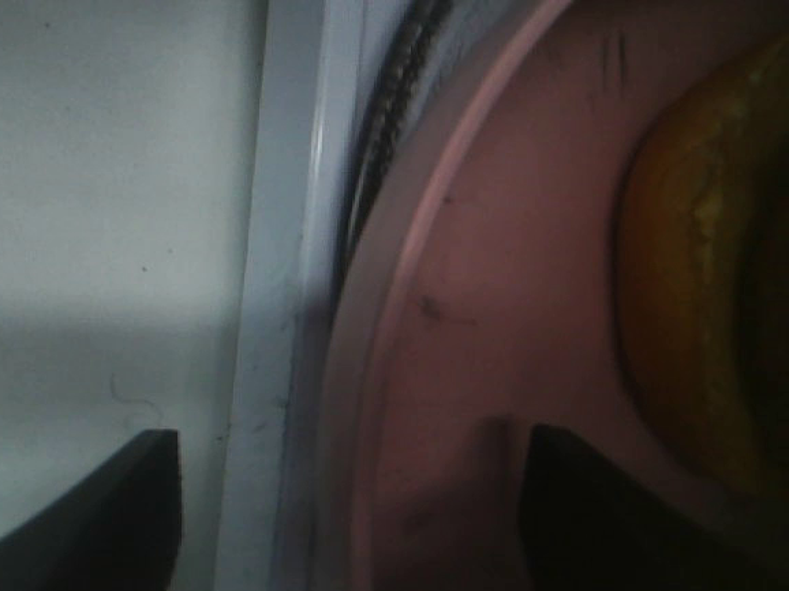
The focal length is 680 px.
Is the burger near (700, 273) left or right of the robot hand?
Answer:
Right
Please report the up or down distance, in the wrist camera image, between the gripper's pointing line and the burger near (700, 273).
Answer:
0.026 metres up
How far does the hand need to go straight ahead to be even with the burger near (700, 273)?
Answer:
~0.034 metres
